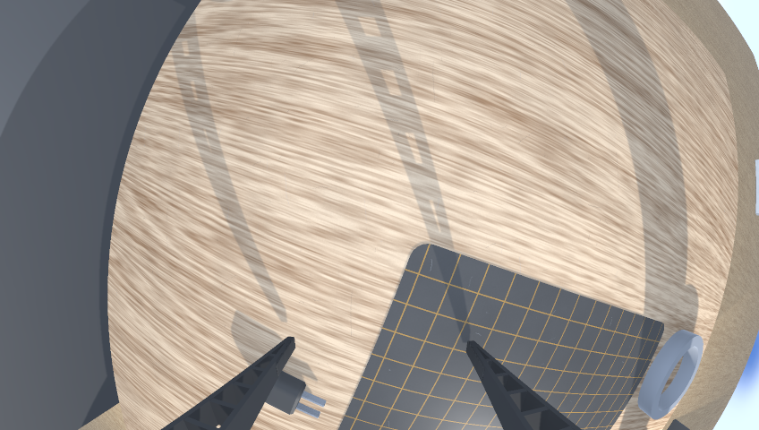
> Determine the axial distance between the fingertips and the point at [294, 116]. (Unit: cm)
1.6 centimeters
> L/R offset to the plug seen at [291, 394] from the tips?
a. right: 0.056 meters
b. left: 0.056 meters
b
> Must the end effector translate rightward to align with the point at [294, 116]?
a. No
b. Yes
a
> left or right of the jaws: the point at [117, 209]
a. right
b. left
b
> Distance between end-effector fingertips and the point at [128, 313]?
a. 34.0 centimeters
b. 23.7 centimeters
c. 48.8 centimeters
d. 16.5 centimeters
b
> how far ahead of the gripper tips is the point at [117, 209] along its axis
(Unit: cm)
1.8 centimeters
